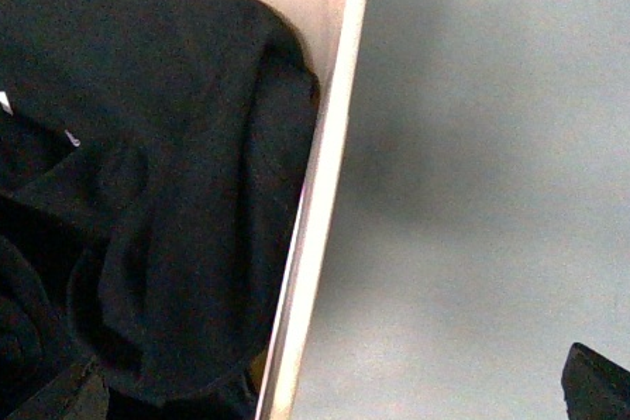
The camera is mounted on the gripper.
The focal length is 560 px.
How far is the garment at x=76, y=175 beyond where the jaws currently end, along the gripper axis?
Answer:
170 mm
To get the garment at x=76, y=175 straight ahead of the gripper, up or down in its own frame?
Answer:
Down
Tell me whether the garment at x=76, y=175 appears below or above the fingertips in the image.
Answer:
Above
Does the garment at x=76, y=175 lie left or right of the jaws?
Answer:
Left
